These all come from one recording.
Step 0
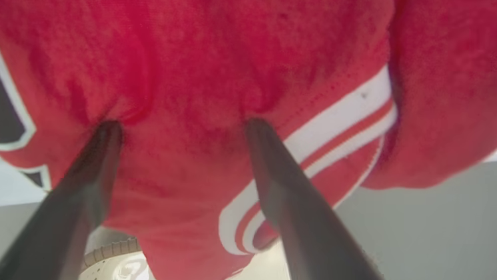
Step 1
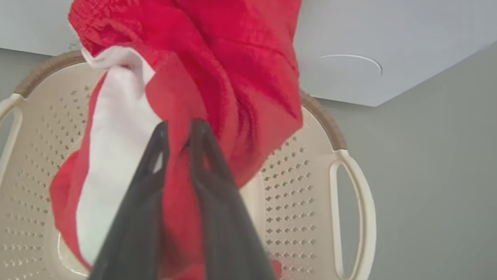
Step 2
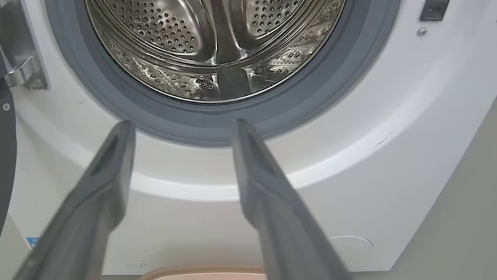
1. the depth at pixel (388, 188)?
Pixel (388, 188) sits about 0.474 m away.
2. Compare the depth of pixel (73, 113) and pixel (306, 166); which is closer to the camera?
Pixel (73, 113) sits closer.
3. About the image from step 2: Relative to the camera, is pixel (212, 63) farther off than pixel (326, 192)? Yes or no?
Yes.
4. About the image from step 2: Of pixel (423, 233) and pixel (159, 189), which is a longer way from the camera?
Pixel (423, 233) sits farther back.
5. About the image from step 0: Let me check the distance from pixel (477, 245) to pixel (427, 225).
0.083 m or so.
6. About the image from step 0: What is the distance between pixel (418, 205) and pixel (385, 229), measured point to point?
Close to 0.062 m.
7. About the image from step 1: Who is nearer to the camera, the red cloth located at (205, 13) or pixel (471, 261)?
It looks like the red cloth located at (205, 13) is nearer.
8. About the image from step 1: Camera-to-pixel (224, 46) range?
Maybe 0.145 m.
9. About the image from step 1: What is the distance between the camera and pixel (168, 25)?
About 0.158 m.
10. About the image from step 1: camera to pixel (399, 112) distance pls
Roughly 0.559 m from the viewpoint.
